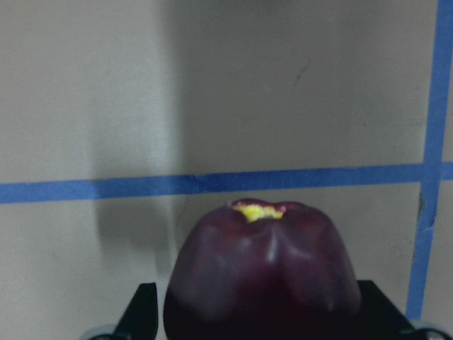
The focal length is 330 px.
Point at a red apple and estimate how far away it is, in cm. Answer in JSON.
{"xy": [263, 270], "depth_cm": 15.3}
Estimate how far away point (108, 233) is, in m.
0.181
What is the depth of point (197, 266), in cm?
16.1
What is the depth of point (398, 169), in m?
0.182
